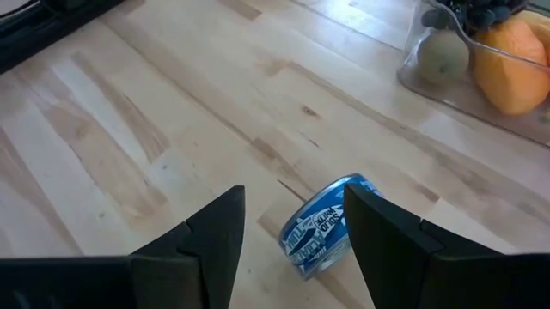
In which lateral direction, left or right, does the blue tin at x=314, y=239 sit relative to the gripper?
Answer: right
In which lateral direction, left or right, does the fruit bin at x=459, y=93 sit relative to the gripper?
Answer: right
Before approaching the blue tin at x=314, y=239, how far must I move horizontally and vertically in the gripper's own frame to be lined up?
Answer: right by 0.6 inches, down by 2.2 inches
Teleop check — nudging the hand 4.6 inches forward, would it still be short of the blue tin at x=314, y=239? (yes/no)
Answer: no
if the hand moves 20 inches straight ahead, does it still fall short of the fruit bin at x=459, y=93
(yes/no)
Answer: no
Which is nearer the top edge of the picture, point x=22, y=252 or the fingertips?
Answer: the fingertips
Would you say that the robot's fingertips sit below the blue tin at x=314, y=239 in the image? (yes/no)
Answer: no
